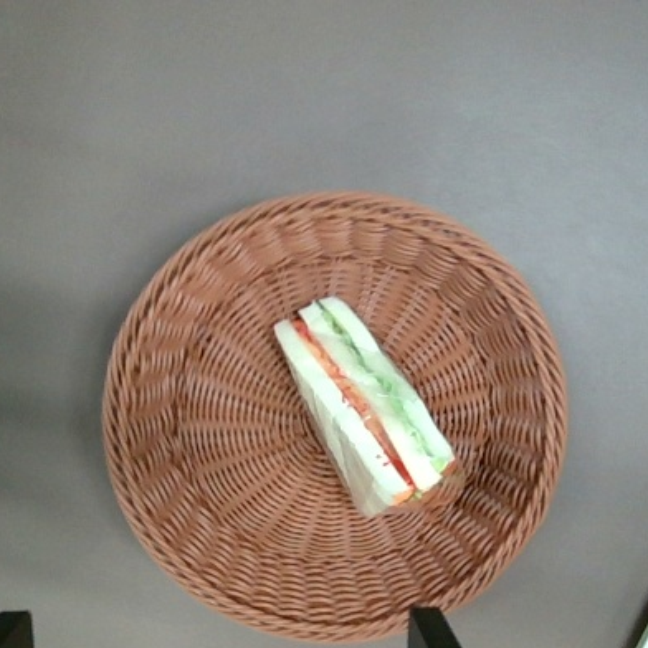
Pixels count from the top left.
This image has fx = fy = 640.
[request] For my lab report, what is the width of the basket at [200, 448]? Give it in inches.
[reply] roughly 11.4 in
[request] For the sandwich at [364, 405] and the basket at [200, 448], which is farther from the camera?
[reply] the basket
